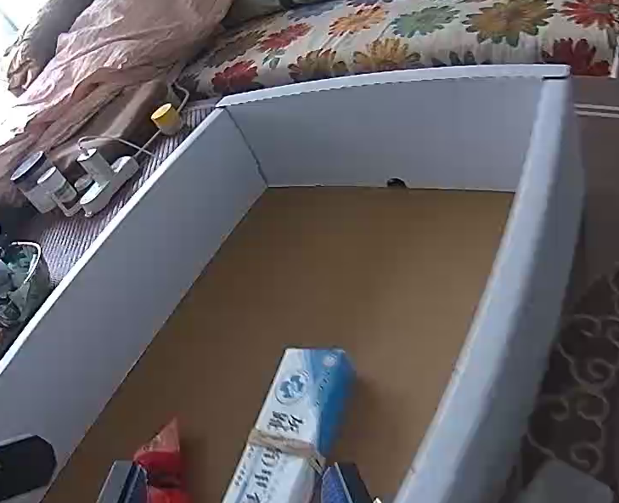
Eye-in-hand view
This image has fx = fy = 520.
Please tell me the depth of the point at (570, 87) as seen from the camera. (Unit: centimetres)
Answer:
29.8 centimetres
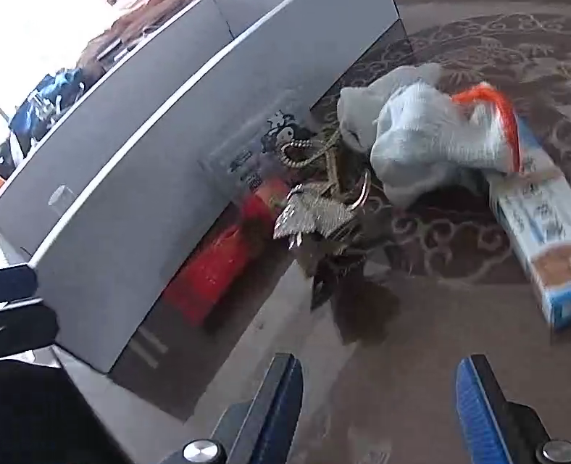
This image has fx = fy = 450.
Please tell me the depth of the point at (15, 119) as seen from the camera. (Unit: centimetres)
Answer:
129.6 centimetres
